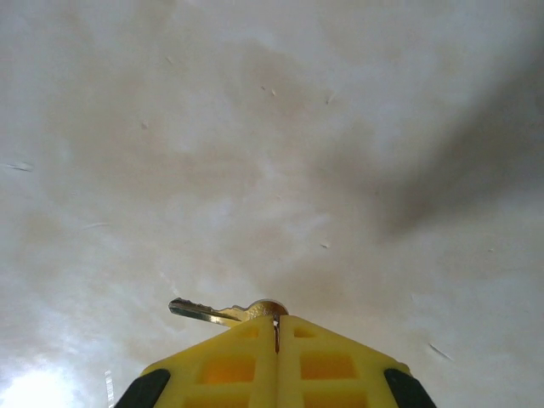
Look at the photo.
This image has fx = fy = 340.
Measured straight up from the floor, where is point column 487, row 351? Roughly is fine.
It's 0 inches up.

